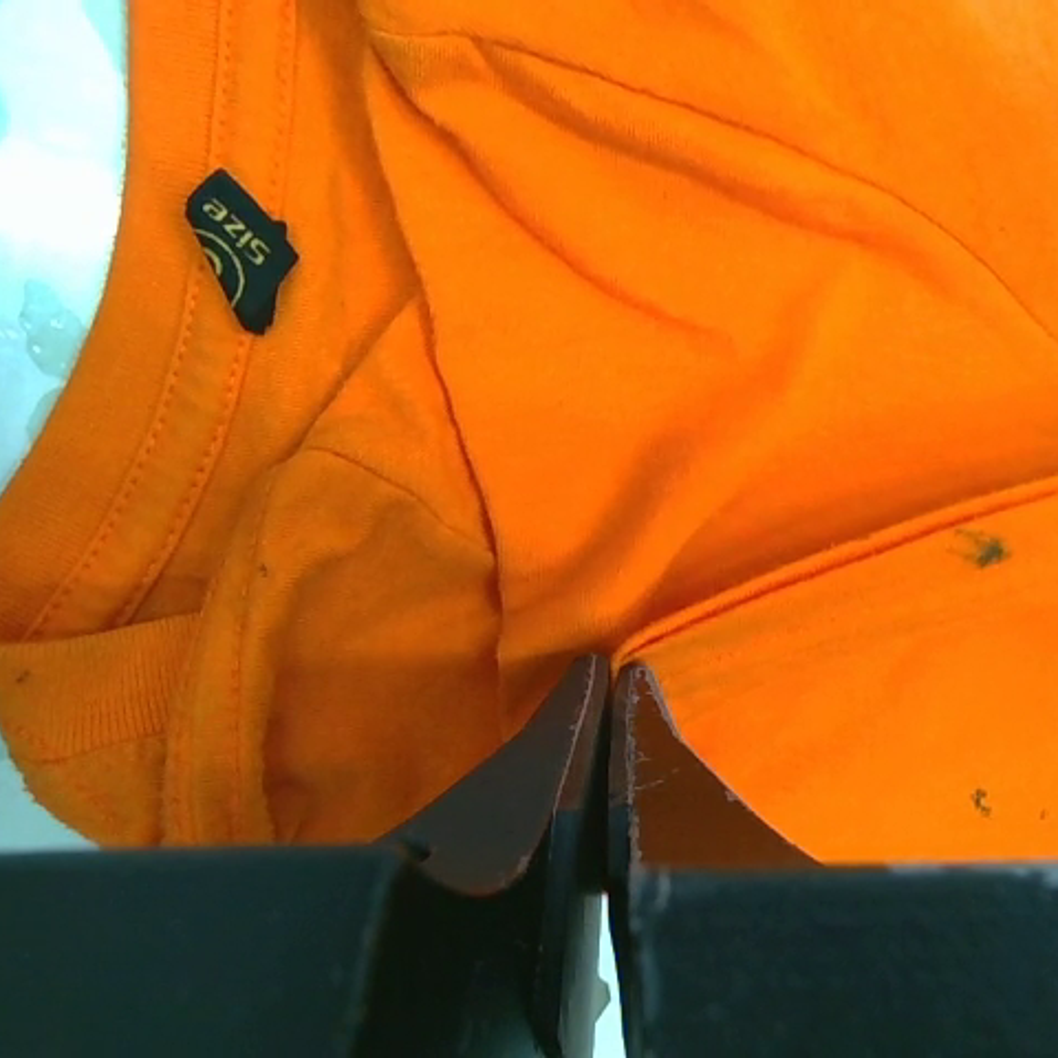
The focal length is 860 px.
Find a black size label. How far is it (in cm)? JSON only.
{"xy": [252, 254], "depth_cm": 12.9}
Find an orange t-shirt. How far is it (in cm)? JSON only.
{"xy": [801, 353], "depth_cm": 16.5}
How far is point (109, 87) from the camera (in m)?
0.124
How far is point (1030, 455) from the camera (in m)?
0.195
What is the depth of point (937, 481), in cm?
18.6
